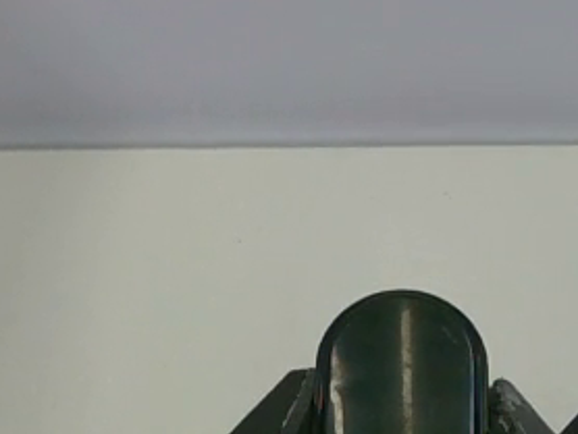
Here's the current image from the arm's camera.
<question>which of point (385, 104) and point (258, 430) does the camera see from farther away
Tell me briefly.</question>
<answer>Point (385, 104), by depth.</answer>
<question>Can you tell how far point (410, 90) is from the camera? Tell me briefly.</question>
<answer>Depth: 680 millimeters.</answer>
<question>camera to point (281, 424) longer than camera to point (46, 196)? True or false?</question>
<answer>False.</answer>
